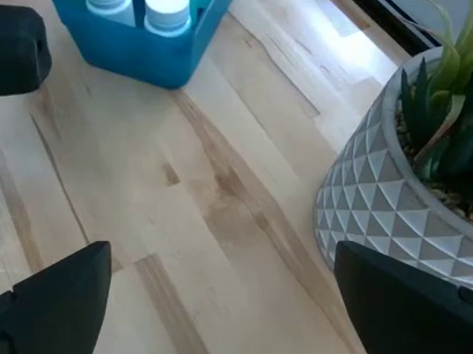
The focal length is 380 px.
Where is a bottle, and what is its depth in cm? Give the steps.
Pixel: (170, 28)
Edges: (145, 14), (189, 14)
Size in pixels = 189 - 145 = 44 px
Real size ≈ 3.5 cm
Depth = focal length * real size / size in pixels = 380 * 3.5 / 44 = 30.2 cm
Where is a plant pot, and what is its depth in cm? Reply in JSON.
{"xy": [380, 210], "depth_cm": 19.6}
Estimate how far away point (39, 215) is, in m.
0.292
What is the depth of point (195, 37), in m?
0.307
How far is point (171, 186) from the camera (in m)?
0.307
